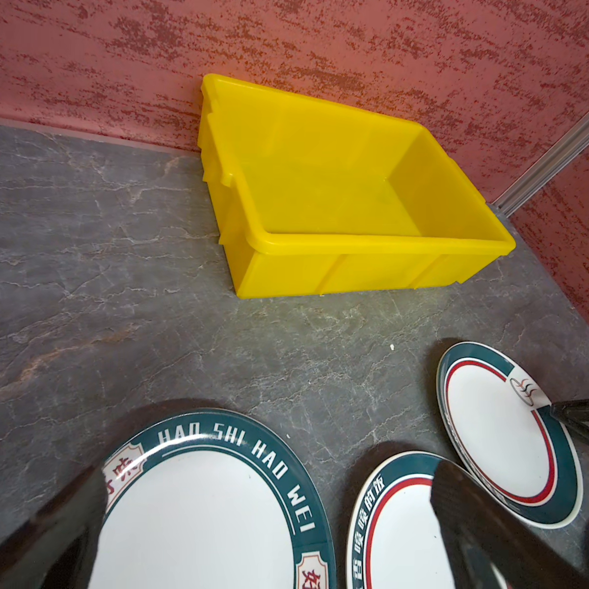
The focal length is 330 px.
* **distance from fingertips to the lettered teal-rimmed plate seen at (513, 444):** 40 cm.
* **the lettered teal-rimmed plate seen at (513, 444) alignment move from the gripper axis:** Right: 27 cm and down: 22 cm.
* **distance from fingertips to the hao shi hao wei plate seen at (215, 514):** 17 cm.
